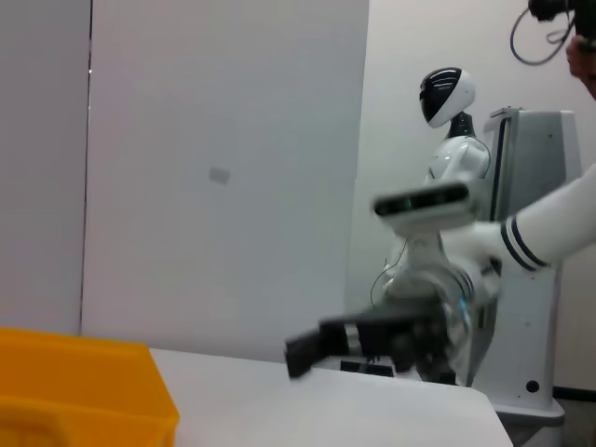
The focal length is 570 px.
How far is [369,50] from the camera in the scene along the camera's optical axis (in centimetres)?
255.2

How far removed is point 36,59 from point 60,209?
0.204 meters

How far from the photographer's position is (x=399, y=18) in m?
2.521

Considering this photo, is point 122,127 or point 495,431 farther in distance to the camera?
point 122,127

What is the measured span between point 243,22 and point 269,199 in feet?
0.822

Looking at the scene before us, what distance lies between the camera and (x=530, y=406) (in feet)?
6.533

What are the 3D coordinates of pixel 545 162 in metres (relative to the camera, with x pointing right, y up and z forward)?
(0.838, 0.212, 1.896)

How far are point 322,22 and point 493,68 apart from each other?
1.944 meters

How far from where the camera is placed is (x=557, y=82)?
8.127ft

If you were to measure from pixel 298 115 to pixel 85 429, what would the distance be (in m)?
0.494

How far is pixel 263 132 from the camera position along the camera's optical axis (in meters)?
0.814

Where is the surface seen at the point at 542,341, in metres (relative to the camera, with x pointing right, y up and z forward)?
(0.856, -0.394, 1.960)

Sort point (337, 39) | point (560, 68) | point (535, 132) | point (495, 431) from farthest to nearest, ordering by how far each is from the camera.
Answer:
point (560, 68), point (535, 132), point (337, 39), point (495, 431)

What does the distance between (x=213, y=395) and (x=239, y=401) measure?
0.037m

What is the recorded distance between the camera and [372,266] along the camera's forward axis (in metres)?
2.652

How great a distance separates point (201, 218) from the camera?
2.753 ft

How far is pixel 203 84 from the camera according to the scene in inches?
32.14

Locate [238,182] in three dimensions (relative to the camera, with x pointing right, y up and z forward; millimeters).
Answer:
(-78, 65, 826)

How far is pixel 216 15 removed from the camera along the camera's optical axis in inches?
31.63

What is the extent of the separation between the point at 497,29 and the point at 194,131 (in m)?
2.074

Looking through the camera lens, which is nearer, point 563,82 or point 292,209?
point 292,209

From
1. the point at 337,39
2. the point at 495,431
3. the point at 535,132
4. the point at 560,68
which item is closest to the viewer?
the point at 495,431
